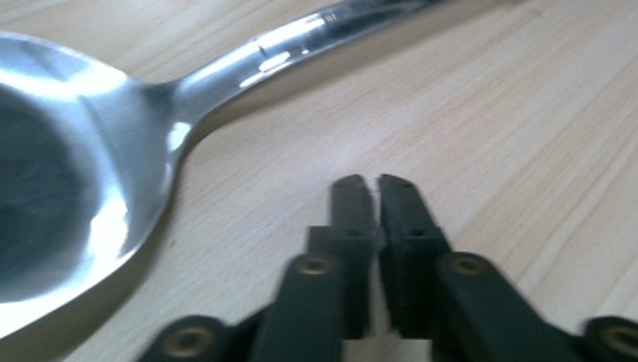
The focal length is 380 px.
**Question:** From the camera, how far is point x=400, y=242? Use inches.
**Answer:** 2.9 inches

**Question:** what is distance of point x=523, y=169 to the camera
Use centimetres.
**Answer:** 13.2 centimetres

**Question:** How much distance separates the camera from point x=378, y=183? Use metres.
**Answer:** 0.097 metres

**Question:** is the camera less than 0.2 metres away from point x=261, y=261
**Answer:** Yes

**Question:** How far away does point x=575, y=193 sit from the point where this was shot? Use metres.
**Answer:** 0.129 metres

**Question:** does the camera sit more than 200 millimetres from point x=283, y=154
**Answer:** No

